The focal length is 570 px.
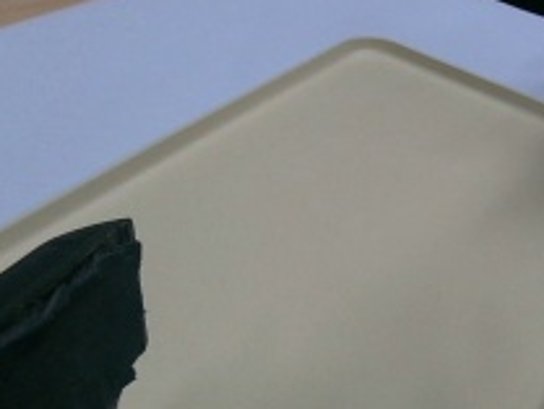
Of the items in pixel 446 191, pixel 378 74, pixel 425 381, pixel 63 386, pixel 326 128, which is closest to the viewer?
pixel 63 386

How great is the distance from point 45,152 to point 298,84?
0.583ft

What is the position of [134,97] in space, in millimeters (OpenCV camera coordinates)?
(-94, -75, 419)

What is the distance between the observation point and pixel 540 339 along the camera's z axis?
259mm

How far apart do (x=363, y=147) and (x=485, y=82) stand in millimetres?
131

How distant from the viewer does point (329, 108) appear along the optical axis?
0.411 metres

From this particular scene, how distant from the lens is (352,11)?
544 millimetres

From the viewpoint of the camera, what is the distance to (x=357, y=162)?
363 mm

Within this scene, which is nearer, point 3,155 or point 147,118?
point 3,155

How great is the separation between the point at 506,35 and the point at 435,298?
0.349 m

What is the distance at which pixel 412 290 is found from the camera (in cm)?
28.4

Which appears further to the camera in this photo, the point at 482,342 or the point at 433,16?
the point at 433,16

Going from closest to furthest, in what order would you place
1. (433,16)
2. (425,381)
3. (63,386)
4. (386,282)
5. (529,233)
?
(63,386) → (425,381) → (386,282) → (529,233) → (433,16)

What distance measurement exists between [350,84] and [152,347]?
0.857ft

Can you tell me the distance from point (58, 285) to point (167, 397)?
18.3 cm

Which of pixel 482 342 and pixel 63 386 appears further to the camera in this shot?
pixel 482 342

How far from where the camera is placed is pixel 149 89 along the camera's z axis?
42.7 centimetres

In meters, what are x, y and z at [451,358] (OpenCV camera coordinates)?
(0.084, 0.072, 0.253)

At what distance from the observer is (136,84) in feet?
1.419

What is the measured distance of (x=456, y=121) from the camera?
403 mm

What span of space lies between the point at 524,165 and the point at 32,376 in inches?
14.15

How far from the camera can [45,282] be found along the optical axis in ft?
0.245

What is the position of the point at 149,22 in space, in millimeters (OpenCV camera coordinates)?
(-101, -156, 511)
